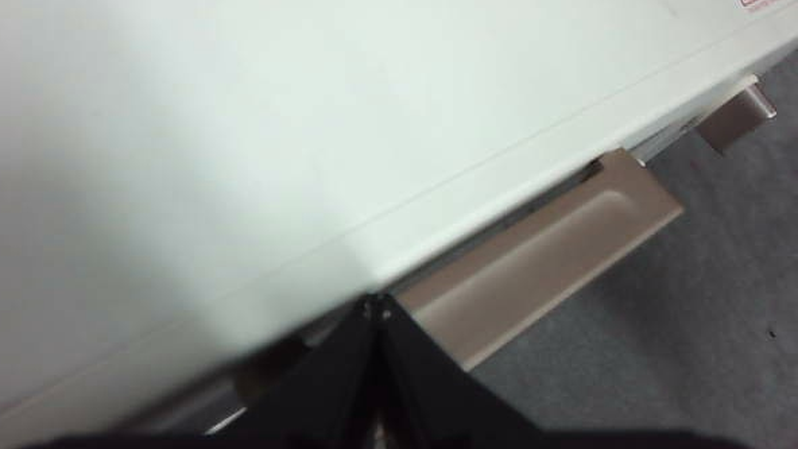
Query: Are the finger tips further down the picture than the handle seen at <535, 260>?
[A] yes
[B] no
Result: [A]
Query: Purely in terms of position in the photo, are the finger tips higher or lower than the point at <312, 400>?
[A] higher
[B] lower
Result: [A]
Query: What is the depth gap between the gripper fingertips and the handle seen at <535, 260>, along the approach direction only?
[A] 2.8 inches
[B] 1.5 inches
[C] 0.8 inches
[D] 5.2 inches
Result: [B]
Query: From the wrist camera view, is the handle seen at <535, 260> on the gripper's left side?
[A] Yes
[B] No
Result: [B]
